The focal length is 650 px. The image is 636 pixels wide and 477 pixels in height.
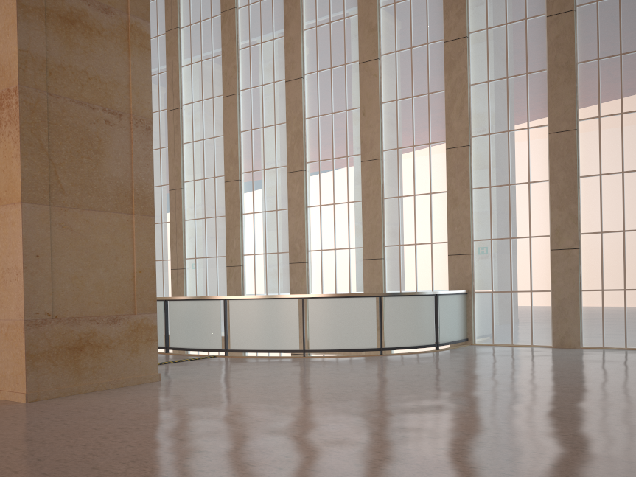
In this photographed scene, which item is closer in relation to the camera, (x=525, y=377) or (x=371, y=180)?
(x=525, y=377)

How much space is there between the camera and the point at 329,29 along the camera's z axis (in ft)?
81.6

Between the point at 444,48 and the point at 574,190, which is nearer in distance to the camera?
the point at 574,190

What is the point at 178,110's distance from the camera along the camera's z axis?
29108 millimetres

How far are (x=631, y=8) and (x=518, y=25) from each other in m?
3.21

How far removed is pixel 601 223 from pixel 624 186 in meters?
1.18

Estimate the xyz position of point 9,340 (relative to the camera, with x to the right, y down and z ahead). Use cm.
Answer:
(-554, 183, 1167)

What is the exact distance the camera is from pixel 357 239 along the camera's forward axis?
23.7 metres

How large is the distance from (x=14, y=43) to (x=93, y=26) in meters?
1.79

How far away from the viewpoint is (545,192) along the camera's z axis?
65.6ft

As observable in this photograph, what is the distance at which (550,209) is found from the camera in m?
19.7

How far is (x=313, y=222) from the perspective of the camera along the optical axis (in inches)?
978

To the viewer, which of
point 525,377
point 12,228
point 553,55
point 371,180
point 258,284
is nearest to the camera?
point 12,228

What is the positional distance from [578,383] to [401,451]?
626 centimetres

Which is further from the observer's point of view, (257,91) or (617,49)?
(257,91)

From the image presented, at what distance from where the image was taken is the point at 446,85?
864 inches

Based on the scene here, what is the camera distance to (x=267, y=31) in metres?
26.6

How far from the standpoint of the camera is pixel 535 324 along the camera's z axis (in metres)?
19.9

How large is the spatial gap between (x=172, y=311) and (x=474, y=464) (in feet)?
48.3

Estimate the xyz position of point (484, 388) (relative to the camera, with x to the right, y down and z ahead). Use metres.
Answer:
(3.08, 2.76, 11.82)

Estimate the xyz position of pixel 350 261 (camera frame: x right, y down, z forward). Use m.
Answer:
(1.19, 0.84, 23.83)

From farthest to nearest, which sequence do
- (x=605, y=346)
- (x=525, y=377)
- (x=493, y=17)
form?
(x=493, y=17)
(x=605, y=346)
(x=525, y=377)

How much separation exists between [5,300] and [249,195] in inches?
610
